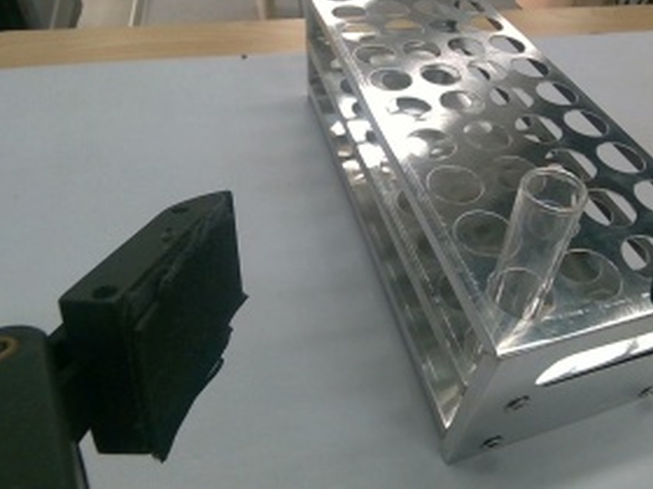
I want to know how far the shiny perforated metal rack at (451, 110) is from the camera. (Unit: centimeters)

about 20.6cm

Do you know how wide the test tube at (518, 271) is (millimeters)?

about 14mm

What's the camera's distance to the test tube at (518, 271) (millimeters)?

about 130mm

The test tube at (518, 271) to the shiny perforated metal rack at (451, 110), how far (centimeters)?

about 9.5cm

